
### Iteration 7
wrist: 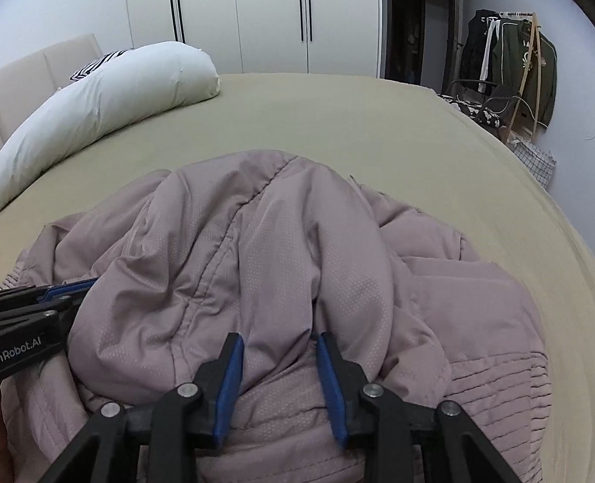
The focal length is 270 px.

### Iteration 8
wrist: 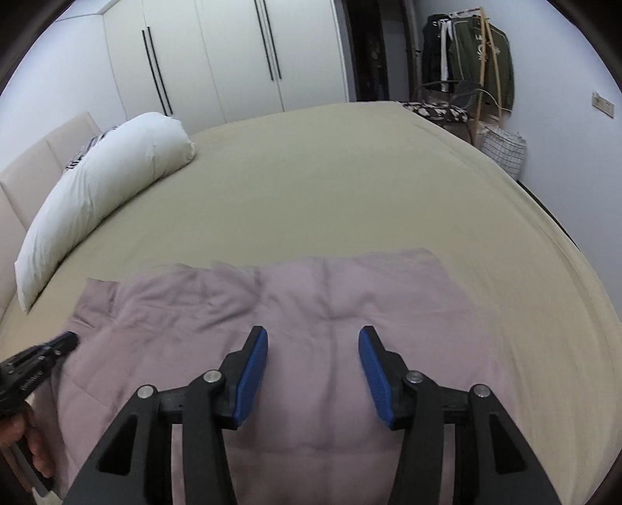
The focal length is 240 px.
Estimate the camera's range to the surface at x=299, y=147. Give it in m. About 0.566 m
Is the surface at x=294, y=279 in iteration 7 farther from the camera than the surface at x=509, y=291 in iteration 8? No
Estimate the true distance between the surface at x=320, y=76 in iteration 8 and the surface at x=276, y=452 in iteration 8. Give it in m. About 2.065 m
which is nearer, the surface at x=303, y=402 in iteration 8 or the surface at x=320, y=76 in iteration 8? The surface at x=303, y=402 in iteration 8
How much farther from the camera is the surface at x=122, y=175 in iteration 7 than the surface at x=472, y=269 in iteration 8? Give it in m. 0.185 m
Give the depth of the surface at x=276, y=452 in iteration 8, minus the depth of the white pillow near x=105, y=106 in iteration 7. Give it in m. -0.453 m
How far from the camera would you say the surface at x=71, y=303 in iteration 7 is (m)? About 0.107 m
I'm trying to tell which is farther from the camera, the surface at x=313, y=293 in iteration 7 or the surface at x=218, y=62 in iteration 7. The surface at x=218, y=62 in iteration 7
